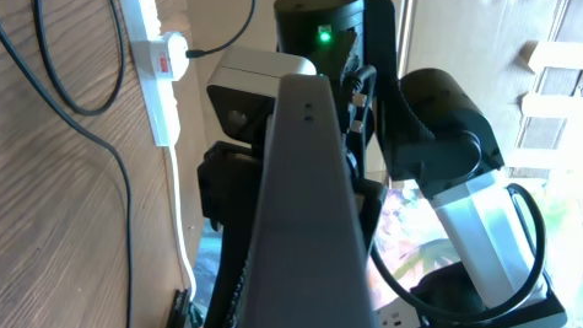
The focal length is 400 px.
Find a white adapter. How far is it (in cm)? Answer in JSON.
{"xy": [157, 50], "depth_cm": 47.0}
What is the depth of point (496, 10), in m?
0.791
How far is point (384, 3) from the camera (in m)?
0.226
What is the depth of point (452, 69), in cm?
85.5
